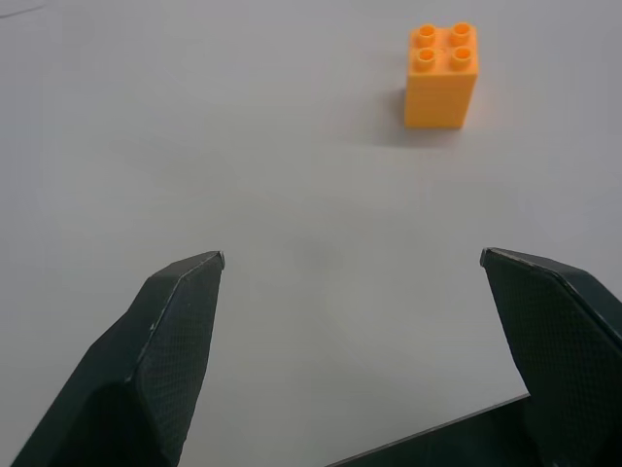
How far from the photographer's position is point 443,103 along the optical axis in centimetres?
18.2

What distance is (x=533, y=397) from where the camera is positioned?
0.07 m

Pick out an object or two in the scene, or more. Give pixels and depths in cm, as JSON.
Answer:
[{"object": "orange-yellow cube", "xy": [441, 75], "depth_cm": 17.1}]

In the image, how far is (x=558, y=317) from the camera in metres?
0.07

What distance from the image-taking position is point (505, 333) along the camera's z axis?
0.290ft

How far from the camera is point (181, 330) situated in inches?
2.72

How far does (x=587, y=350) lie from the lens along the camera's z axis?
63 mm

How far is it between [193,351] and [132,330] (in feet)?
0.05

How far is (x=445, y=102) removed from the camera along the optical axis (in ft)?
0.60

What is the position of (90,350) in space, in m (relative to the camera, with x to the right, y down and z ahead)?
(-0.034, 0.018, 0.059)

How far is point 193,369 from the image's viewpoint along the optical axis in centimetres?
7.4

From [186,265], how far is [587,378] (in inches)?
3.08

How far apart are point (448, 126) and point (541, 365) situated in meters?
0.14

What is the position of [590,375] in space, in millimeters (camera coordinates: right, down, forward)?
(45, 23, 62)

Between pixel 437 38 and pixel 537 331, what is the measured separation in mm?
152
